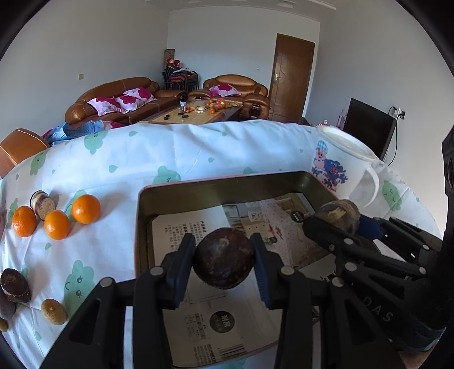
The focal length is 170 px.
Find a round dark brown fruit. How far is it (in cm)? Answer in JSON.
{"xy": [223, 262], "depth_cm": 9.0}
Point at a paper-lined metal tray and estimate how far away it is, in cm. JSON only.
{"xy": [199, 190], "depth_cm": 17.1}
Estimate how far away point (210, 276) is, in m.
0.091
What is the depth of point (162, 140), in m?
0.227
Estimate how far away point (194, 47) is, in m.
2.970
